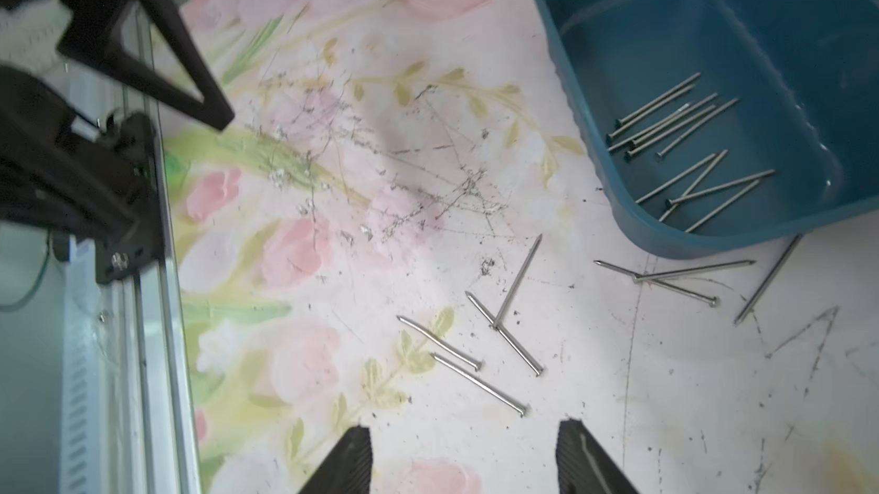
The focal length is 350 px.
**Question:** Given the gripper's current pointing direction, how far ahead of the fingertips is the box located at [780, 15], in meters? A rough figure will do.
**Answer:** 0.22 m ahead.

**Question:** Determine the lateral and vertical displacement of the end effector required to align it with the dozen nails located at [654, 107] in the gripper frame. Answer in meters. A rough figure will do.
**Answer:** The alignment correction needed for the dozen nails located at [654, 107] in the tool frame is 0.14 m to the right and 0.05 m up.

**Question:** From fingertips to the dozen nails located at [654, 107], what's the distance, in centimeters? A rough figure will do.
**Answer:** The dozen nails located at [654, 107] is 27 cm away.

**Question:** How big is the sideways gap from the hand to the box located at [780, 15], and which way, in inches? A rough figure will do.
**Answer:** Looks like 9 in to the right.

